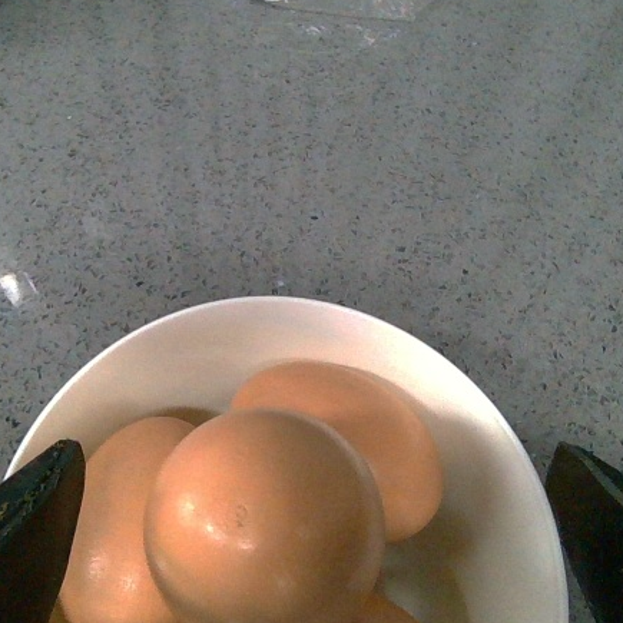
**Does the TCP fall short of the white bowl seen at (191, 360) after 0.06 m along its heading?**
Nope

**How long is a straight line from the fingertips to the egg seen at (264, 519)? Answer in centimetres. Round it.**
2

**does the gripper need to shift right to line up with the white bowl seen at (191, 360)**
Nope

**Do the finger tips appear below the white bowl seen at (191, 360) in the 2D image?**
Yep

